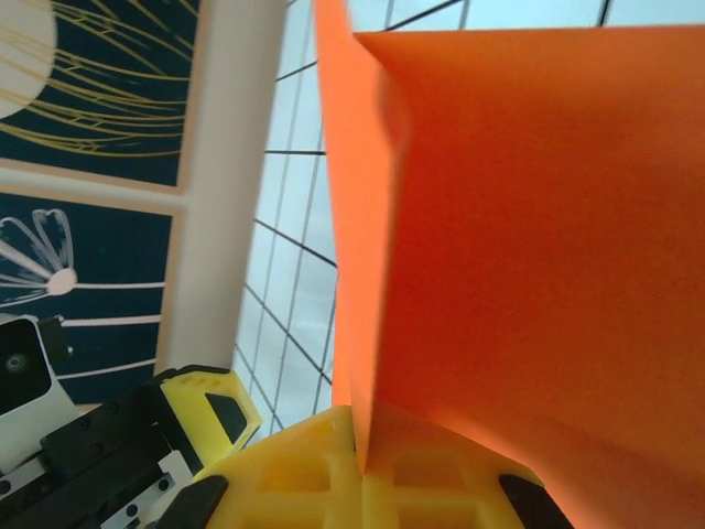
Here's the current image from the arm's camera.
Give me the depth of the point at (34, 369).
0.207 m
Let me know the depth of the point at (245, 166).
0.663 m
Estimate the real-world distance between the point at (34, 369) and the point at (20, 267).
0.472 m
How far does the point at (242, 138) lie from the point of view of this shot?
0.653 m
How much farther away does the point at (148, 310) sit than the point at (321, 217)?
0.222 m
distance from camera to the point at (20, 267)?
0.576 m
